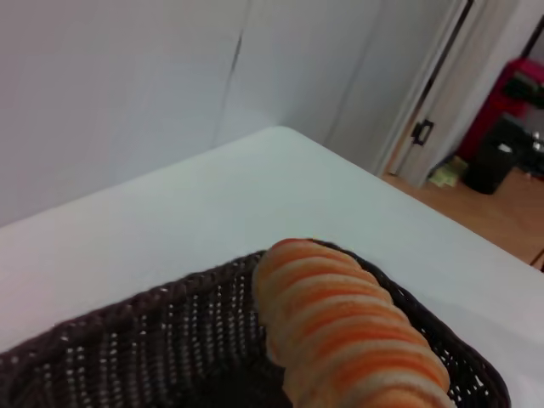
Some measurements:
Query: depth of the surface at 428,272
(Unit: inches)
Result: Approximately 24.2 in.
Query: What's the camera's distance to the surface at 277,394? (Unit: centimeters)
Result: Approximately 41.2 cm.
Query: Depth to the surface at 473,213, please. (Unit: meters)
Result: Approximately 1.899 m.
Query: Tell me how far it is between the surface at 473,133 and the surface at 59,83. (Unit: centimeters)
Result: Approximately 202.6 cm.
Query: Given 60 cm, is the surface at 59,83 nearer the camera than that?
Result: Yes.
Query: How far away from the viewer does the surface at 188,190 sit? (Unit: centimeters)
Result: Approximately 62.3 cm.
